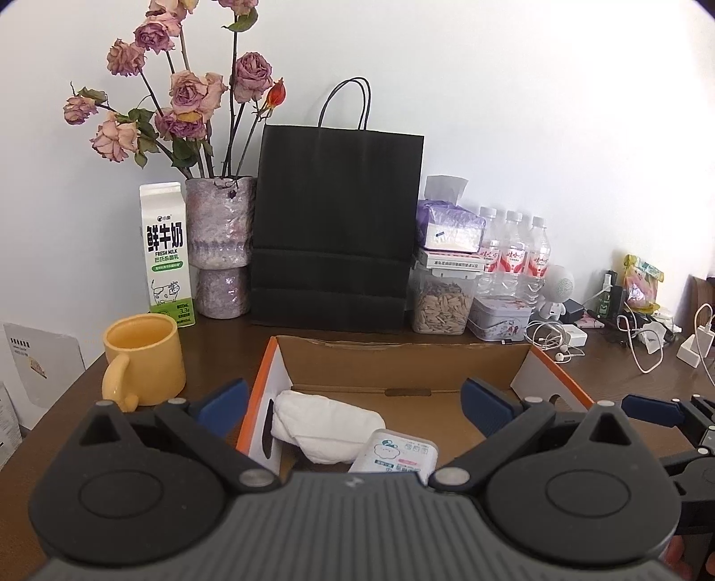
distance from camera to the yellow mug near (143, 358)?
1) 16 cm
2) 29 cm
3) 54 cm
2)
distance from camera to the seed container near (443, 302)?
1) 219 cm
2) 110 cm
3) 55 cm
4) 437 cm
3)
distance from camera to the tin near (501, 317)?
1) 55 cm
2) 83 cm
1)
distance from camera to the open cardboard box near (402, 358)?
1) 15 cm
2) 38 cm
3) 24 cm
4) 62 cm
2)
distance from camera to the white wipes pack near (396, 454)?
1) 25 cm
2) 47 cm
1)
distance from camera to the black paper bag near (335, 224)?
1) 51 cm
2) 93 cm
1)
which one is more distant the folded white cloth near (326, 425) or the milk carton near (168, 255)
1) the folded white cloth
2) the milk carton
2)
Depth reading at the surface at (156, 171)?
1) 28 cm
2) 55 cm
2)
